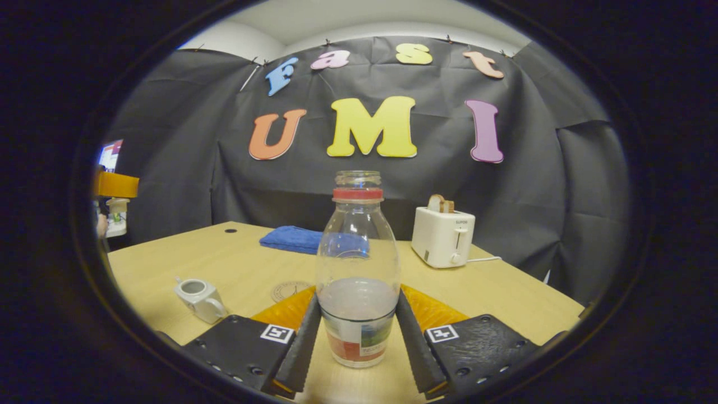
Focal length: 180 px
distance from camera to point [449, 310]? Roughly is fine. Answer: I'd say 8 cm.
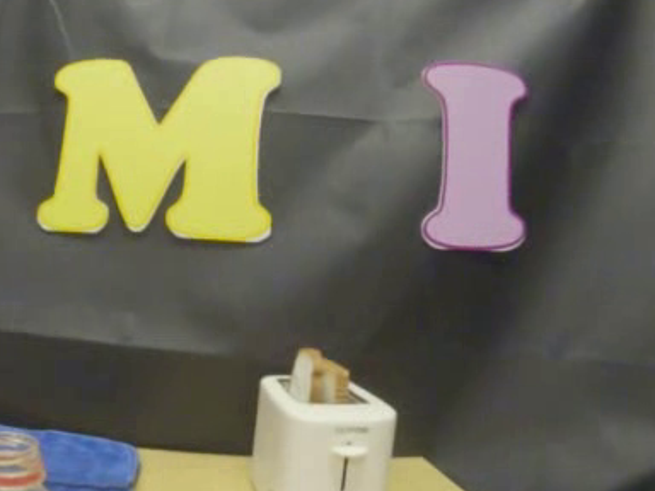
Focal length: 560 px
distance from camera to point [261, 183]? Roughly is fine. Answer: I'd say 78 cm.
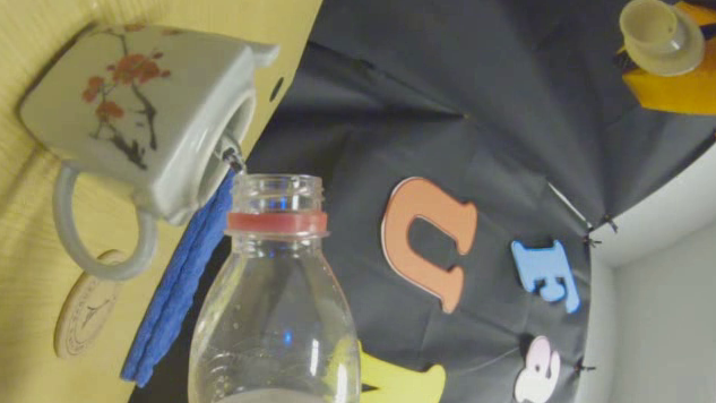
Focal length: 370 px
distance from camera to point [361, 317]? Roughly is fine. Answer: I'd say 76 cm.
